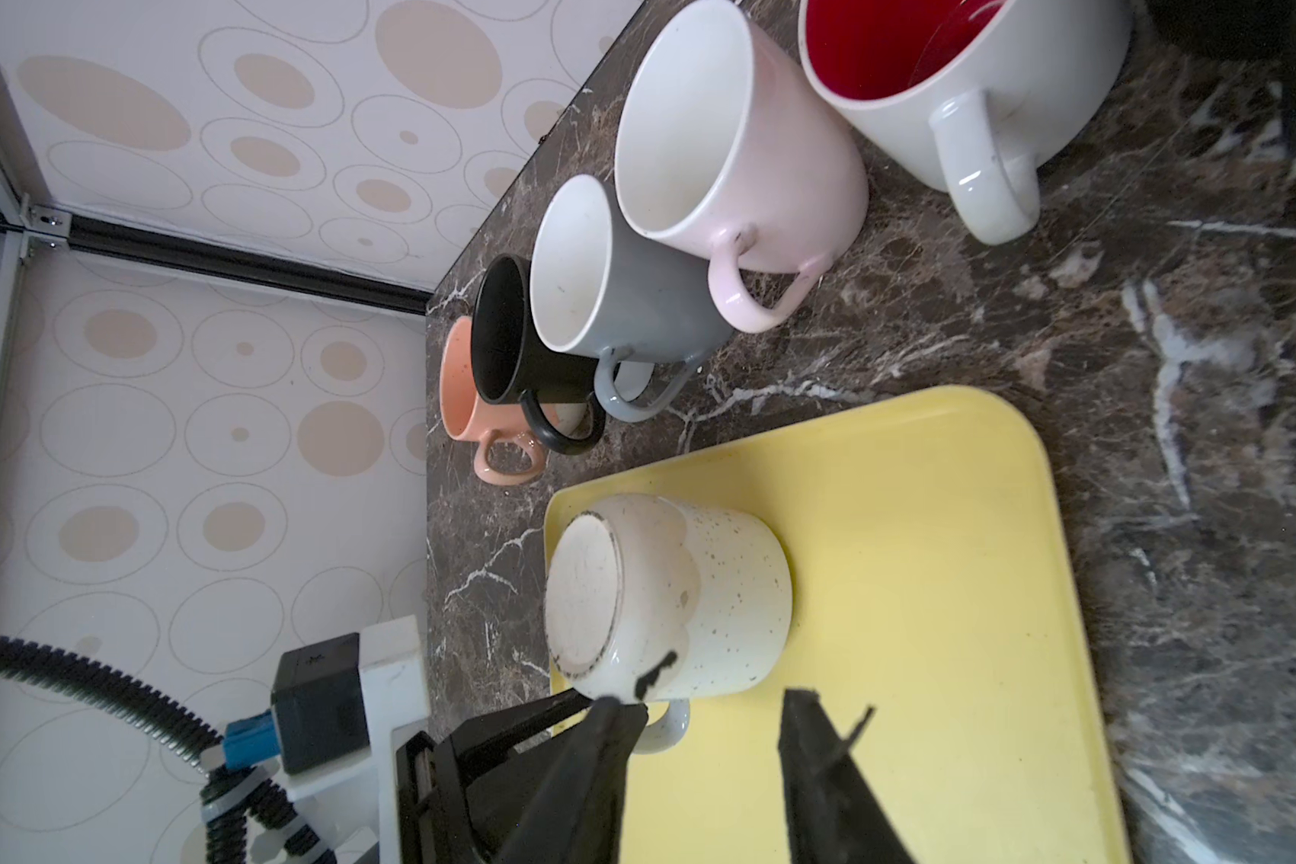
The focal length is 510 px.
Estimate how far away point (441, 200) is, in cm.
65.4
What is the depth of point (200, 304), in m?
0.68
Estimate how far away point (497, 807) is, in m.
0.20
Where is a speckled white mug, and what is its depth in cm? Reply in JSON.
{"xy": [667, 605], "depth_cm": 20.4}
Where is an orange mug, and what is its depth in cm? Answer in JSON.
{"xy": [473, 420], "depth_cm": 37.0}
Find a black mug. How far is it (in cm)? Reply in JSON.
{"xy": [519, 372], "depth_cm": 29.7}
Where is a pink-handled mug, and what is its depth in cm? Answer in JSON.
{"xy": [737, 163], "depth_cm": 17.6}
